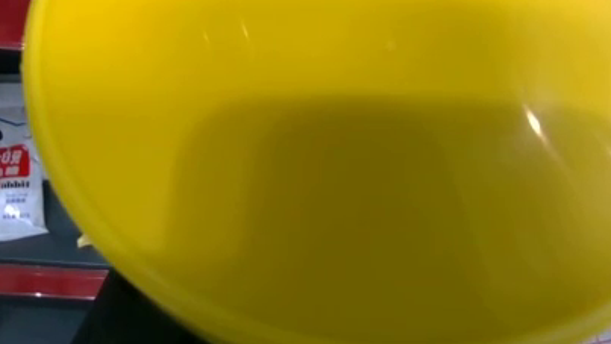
1. What's the z-distance of the point at <26, 196> from the camera?
Along the camera's viewing axis, the point at <26, 196> is 0.576 m out.
2. How far apart are the point at <14, 273> and the point at <5, 205> in real space, point to point?
The point at <14, 273> and the point at <5, 205> sit about 0.084 m from each other.
3. Estimate how far from the lens the point at <41, 209> is.
The image puts the point at <41, 209> at a depth of 0.581 m.
4. How far away does the point at <59, 261> sit from the point where this was shot?
From the viewpoint of this photo, the point at <59, 261> is 0.571 m away.
5. Find the depth of the point at <26, 197>.
The z-distance from the camera to the point at <26, 197> is 0.576 m.
